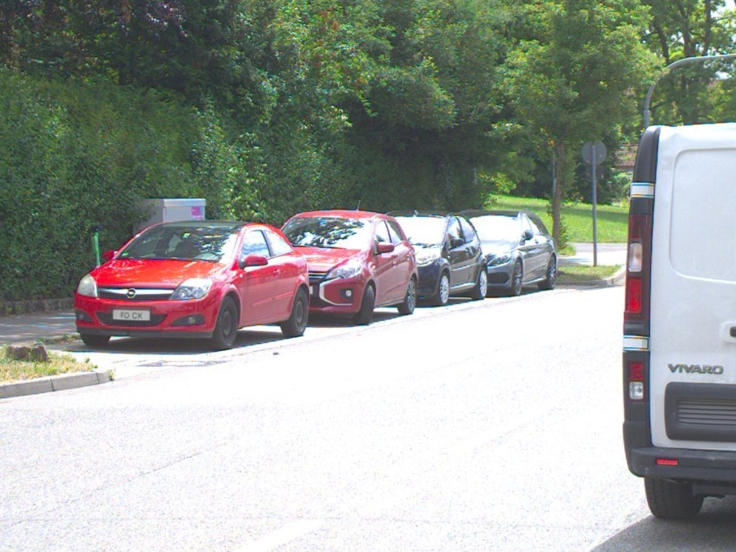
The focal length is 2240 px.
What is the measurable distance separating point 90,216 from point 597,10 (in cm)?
1598

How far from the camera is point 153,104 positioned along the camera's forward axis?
34770 millimetres

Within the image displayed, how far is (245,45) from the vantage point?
38.4m

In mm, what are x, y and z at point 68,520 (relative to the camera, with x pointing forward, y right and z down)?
(11016, -1475, 1194)

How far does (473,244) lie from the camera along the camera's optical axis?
3511 centimetres

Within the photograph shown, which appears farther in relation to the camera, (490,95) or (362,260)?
(490,95)

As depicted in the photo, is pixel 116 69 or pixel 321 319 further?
pixel 116 69

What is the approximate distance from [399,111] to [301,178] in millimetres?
5725

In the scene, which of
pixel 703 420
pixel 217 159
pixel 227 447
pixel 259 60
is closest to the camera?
pixel 703 420

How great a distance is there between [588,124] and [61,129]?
16.4m

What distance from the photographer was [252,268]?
2514 cm

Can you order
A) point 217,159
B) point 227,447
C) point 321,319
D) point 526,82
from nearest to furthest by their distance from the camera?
1. point 227,447
2. point 321,319
3. point 217,159
4. point 526,82

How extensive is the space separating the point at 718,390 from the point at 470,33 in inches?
1349

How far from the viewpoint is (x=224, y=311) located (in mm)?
24318

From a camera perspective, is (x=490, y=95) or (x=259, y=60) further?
(x=490, y=95)

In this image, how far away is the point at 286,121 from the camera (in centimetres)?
3865

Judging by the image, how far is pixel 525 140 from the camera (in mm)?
48838

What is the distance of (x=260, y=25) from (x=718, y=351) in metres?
29.9

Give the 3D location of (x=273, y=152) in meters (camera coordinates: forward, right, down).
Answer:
(38.10, -1.61, -2.09)

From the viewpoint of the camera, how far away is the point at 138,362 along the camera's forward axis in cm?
2299

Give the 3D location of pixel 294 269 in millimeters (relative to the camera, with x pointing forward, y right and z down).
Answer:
(26310, -867, -84)

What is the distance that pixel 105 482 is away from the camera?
40.7 feet

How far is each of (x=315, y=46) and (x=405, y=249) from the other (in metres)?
9.98
